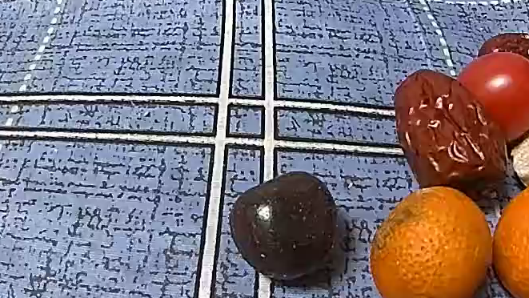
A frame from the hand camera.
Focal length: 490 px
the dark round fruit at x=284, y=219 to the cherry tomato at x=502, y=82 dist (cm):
8
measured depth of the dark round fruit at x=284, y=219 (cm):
11
